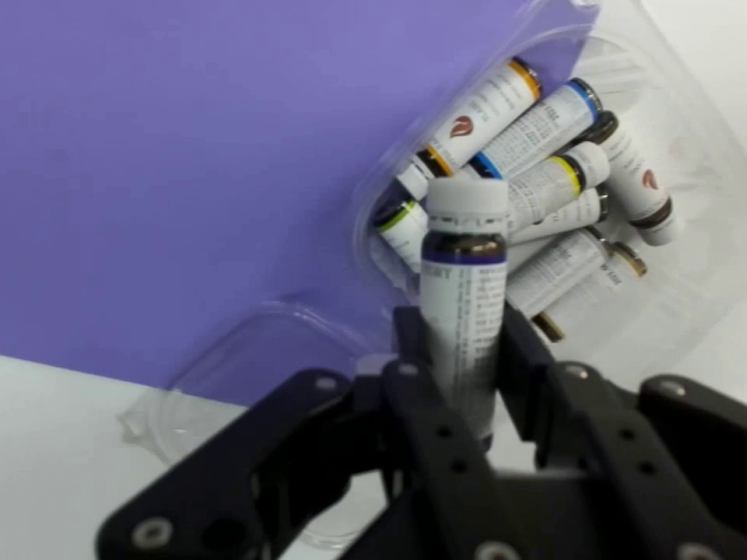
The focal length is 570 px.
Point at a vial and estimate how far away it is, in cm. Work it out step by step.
Position in the image: (463, 311)
Edge pixels: (419, 304), (503, 309)
Span in the image = √((503 - 419)² + (309 - 304)²) = 84 px
Actual span ≈ 2.3 cm
Depth = focal length · actual span / span in the image = 570 · 2.3 / 84 = 15.6 cm
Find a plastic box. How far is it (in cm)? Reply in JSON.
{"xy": [720, 249], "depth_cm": 33.6}
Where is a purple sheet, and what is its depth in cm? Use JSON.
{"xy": [91, 179], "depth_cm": 27.4}
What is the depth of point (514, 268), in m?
0.29
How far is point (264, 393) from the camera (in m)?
0.33
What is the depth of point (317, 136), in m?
0.28
